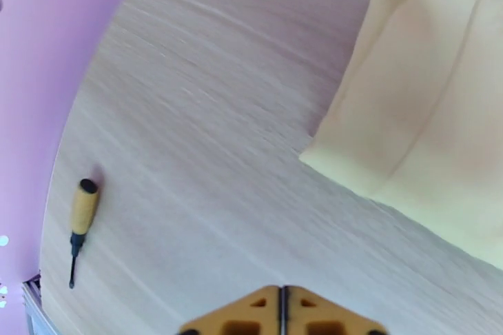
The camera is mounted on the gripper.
Side of the small wooden-handled screwdriver at pixel <83, 214> the gripper is on (as seen in the image): right
Toward the tan-beige cloth at pixel <448, 112>, the small wooden-handled screwdriver at pixel <83, 214> must move in the image in this vertical direction: up.
Answer: to be horizontally centred in the photo, the tan-beige cloth at pixel <448, 112> moves left.
toward the tan-beige cloth at pixel <448, 112>, the camera-relative depth direction for the small wooden-handled screwdriver at pixel <83, 214>: closer
